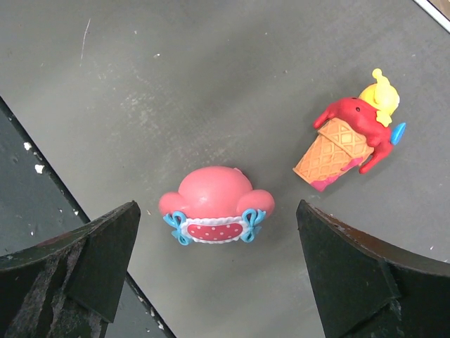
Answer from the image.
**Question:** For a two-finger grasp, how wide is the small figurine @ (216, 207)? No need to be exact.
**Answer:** about 4 cm

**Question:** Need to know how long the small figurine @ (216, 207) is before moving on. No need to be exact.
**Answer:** about 6 cm

